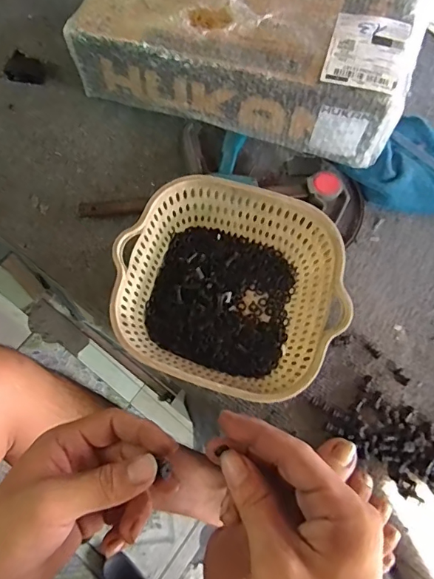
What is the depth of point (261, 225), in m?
0.416
